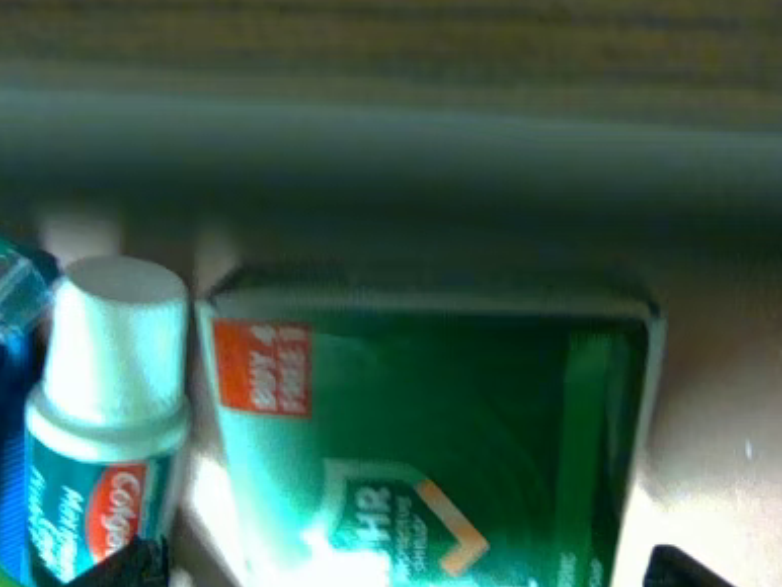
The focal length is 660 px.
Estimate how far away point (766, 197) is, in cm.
9.2
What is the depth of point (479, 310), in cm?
7.4
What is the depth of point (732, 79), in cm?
8.9
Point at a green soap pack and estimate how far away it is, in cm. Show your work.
Position in the image: (434, 407)
Endpoints: (236, 495), (618, 511)
Span in the image = sqrt((618 - 236)**2 + (511 - 495)**2) = 382 px
True span ~ 4.8 cm
Depth = focal length * true span / span in the image = 660 * 4.8 / 382 = 8.3 cm
